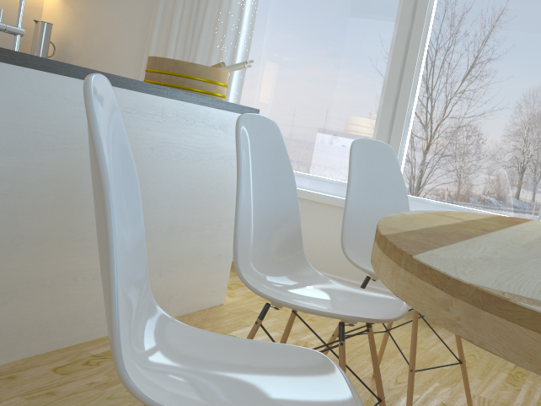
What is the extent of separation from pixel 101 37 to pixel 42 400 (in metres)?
3.55

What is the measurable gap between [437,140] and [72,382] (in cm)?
270

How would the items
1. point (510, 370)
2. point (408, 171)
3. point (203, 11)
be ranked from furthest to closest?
point (203, 11) → point (408, 171) → point (510, 370)

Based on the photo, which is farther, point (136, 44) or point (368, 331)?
point (136, 44)

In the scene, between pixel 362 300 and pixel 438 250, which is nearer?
pixel 438 250

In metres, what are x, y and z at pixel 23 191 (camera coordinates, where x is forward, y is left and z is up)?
(2.26, 0.74, 0.04)

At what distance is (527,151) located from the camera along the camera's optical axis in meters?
4.08

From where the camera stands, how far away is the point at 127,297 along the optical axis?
1256 millimetres

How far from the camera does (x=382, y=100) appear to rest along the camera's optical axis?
4.42 metres

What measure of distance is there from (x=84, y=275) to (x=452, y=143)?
7.99 ft

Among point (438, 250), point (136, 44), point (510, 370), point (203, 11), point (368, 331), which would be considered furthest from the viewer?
point (136, 44)

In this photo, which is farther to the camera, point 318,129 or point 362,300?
point 318,129

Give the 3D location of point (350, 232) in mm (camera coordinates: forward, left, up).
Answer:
(2577, -279, -102)

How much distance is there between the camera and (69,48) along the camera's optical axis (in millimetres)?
5309

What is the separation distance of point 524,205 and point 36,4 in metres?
3.62

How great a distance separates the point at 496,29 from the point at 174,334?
133 inches

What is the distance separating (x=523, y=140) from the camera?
4.09 m

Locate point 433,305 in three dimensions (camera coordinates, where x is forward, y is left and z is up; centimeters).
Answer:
(98, -21, -13)

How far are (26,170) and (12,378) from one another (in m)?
0.62

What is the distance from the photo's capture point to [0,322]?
7.51ft

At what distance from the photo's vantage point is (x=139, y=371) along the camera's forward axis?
114 cm

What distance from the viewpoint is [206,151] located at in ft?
10.4

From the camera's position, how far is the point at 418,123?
171 inches
